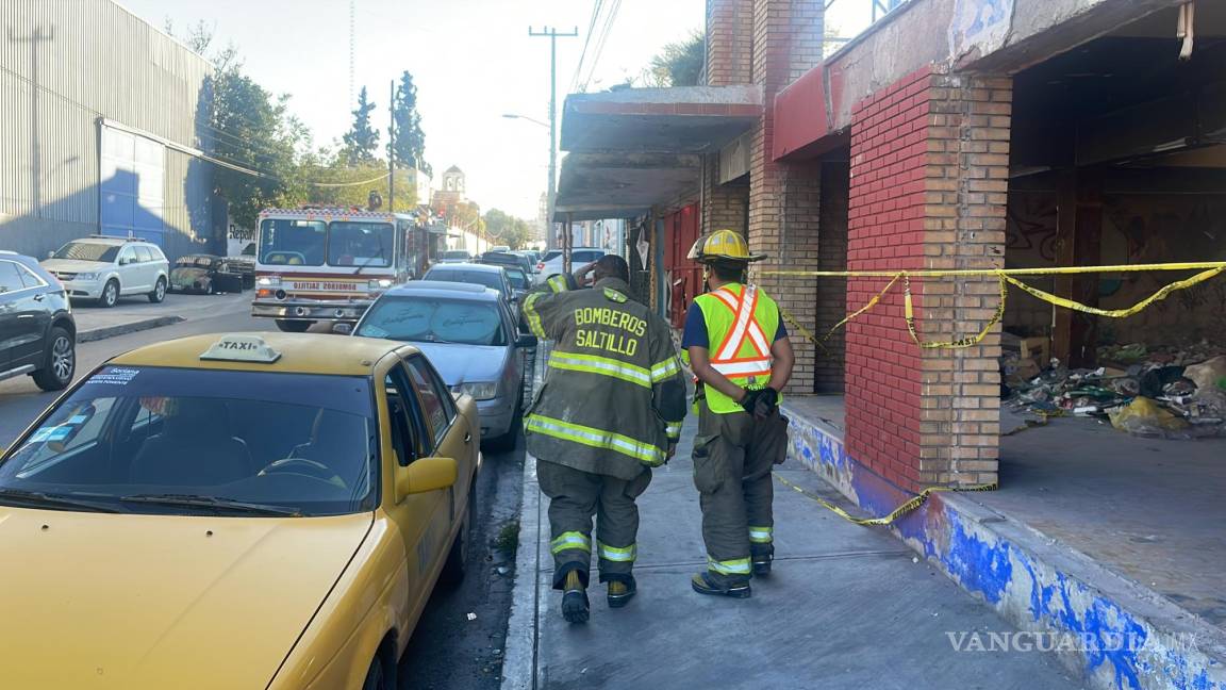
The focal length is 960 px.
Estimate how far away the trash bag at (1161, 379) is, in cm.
859.4
